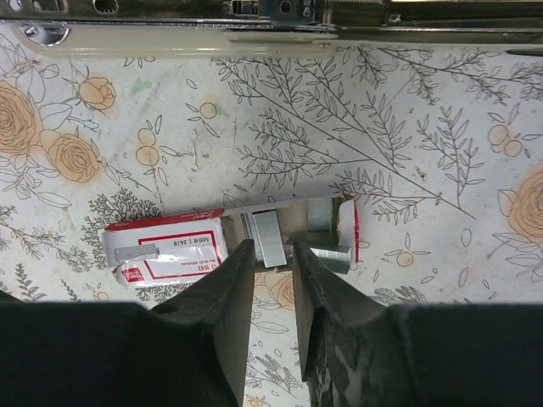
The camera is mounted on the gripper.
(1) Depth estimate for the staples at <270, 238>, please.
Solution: It's roughly 0.181 m from the lens.
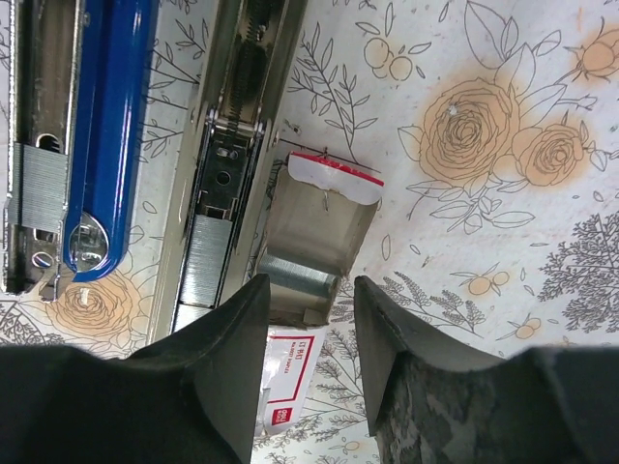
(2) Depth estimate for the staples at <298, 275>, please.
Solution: It's roughly 0.162 m from the lens.
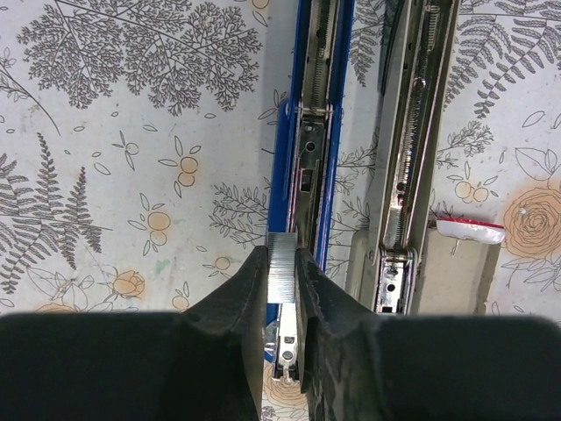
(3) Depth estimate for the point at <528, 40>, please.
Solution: It's roughly 0.169 m from the lens.
